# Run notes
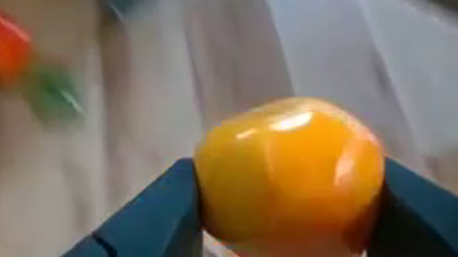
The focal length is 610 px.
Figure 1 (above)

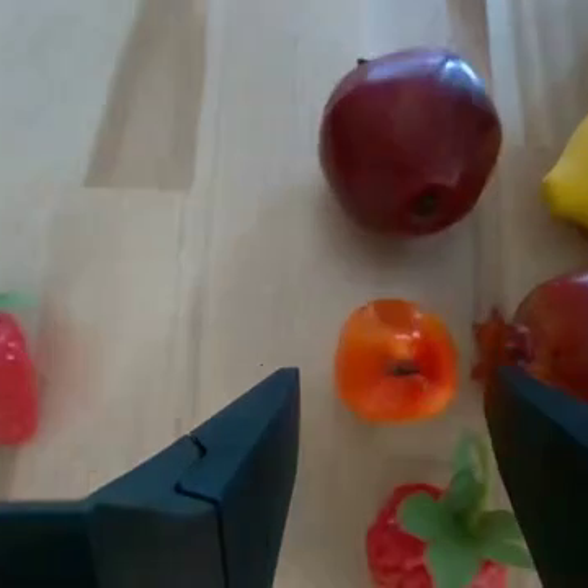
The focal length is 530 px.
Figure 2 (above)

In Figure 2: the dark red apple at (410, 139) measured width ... 2in
